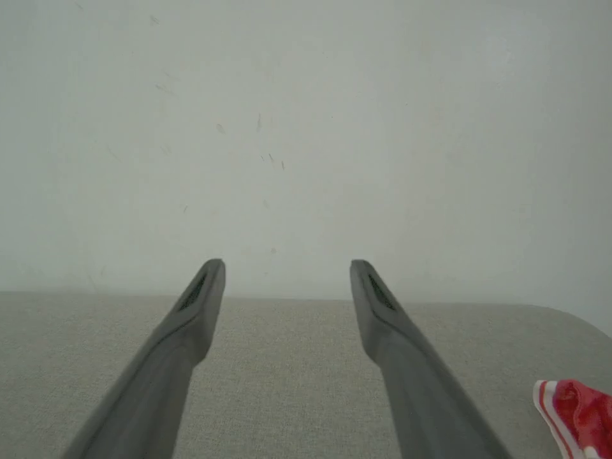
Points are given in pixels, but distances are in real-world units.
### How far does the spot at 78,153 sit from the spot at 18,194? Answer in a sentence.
As the crow flies, the spot at 18,194 to the spot at 78,153 is 16.7 cm.

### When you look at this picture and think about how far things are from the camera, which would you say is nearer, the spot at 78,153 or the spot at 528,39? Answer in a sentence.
Weighing the spot at 78,153 against the spot at 528,39 for camera distance, the nearer is the spot at 528,39.

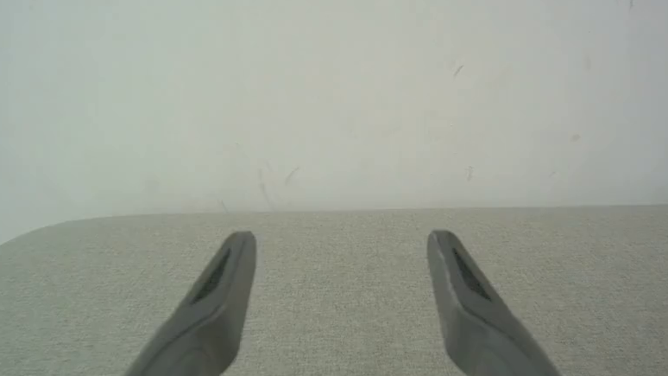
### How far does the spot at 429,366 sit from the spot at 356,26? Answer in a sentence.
As the crow flies, the spot at 356,26 to the spot at 429,366 is 34.8 cm.

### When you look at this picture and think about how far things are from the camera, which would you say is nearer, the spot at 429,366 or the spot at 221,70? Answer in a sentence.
Weighing the spot at 429,366 against the spot at 221,70 for camera distance, the nearer is the spot at 429,366.

